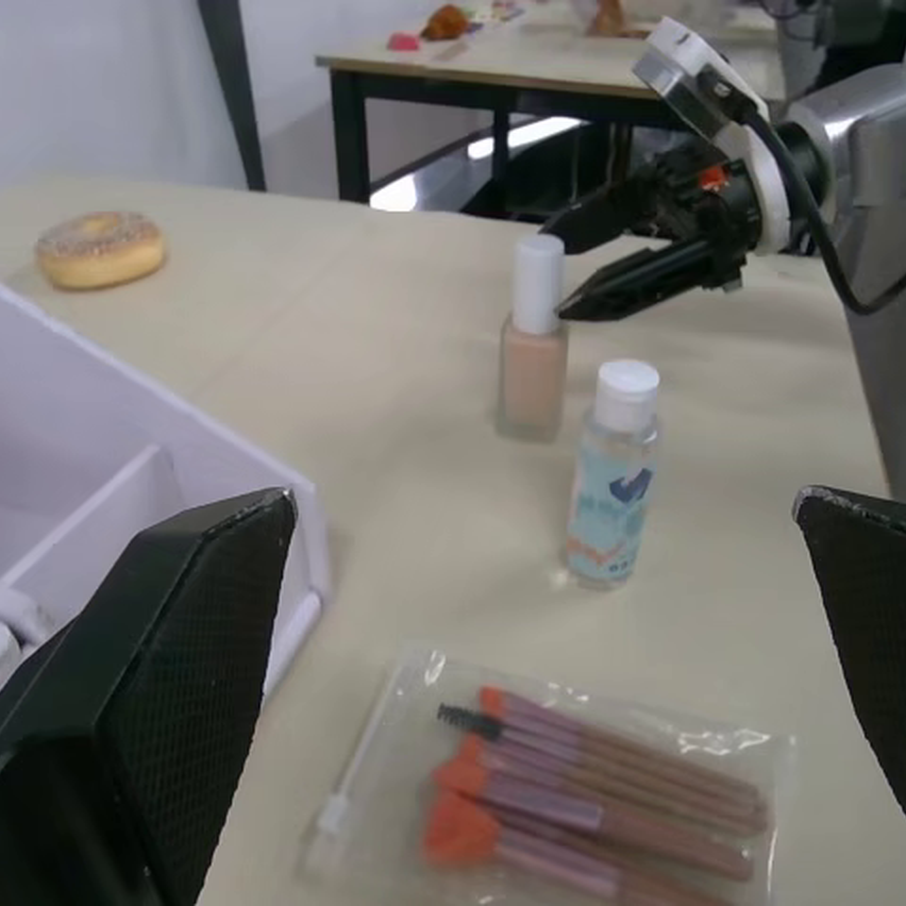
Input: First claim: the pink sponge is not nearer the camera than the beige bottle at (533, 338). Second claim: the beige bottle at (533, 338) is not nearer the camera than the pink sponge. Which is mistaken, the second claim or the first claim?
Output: The second claim
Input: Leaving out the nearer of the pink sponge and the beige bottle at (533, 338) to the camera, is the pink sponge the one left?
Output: Yes
